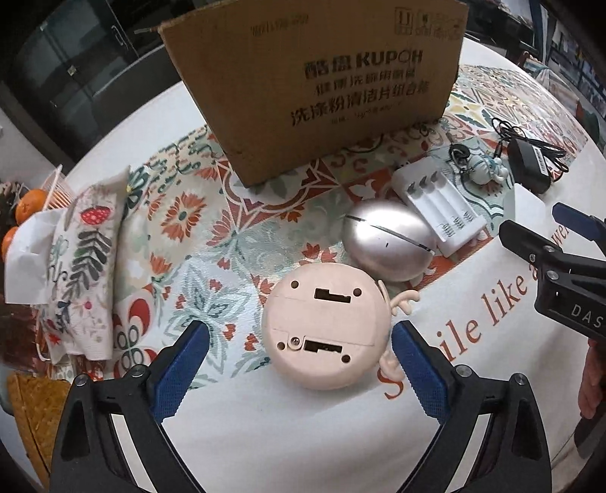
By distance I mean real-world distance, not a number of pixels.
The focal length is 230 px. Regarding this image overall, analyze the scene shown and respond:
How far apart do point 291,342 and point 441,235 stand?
12.0 cm

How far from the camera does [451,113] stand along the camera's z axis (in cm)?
19.6

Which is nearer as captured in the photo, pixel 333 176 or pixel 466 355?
pixel 466 355

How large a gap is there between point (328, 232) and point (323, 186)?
4.2 centimetres

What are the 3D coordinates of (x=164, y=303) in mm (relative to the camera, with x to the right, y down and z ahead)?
(-112, 38, 166)

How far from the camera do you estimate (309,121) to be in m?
0.149

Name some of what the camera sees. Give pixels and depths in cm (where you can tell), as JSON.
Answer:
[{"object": "counter", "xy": [303, 436], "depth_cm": 11.7}, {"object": "pink round toy", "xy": [326, 326], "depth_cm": 10.9}, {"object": "fabric tissue cover", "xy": [81, 265]}]

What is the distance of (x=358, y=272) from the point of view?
0.120 metres

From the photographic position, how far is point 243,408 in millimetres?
130

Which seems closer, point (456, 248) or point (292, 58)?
point (292, 58)

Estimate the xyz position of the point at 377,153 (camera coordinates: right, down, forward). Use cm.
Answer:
(6.8, -9.2, 18.4)

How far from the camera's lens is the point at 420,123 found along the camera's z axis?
18.9 cm

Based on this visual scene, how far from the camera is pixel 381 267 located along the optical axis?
12.8 cm

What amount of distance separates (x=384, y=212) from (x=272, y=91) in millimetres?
102

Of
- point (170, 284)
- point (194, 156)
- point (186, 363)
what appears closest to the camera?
point (186, 363)

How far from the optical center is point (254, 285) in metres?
0.160

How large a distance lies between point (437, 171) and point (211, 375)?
9.16 inches

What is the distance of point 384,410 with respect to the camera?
11.6 centimetres
